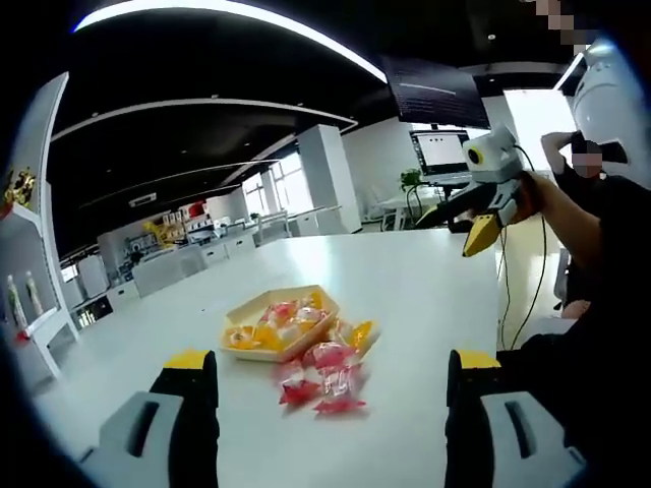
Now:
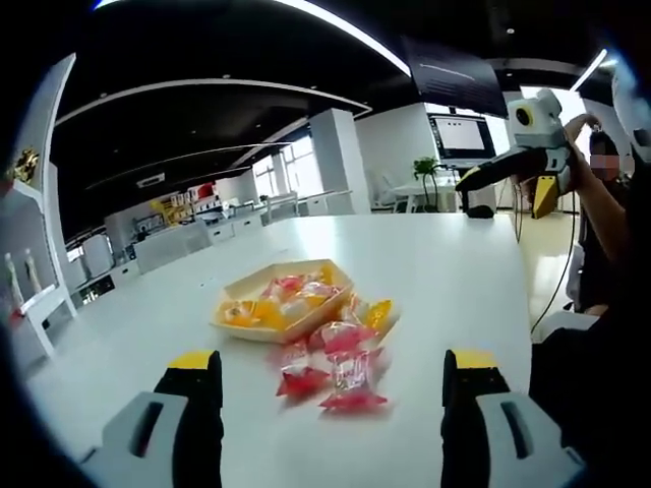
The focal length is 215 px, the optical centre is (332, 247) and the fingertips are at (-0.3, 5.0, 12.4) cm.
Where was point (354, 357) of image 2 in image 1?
[339, 370]
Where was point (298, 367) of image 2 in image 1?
[295, 380]
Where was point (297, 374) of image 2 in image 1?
[294, 386]
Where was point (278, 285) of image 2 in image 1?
[274, 311]
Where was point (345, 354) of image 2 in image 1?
[332, 369]
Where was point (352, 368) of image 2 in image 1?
[337, 379]
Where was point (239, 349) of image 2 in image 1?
[245, 368]
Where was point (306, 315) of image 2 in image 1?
[299, 338]
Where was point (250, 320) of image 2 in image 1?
[252, 343]
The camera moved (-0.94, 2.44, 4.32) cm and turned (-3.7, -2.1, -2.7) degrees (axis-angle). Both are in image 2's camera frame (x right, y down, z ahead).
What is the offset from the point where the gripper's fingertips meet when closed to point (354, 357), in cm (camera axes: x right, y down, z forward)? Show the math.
Same point in image 1: (339, 370)
Lens distortion: too large to triangulate
Estimated depth ≈ 15.9 cm
Right of the camera ≈ 1.8 cm
Down from the camera ≈ 8.9 cm
Offset = (right, down, depth) − fingertips = (1.8, 8.9, 15.9) − (-0.3, 5.0, 12.4) = (2.1, 3.9, 3.5) cm
Between the fingers? no
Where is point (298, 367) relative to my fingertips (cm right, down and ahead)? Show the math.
Same point in image 1: (295, 380)
Lens distortion: too large to triangulate
Estimated depth ≈ 15.8 cm
Right of the camera ≈ -2.8 cm
Down from the camera ≈ 10.0 cm
Offset = (right, down, depth) − fingertips = (-2.8, 10.0, 15.8) − (-0.3, 5.0, 12.4) = (-2.5, 5.0, 3.4) cm
Between the fingers? no
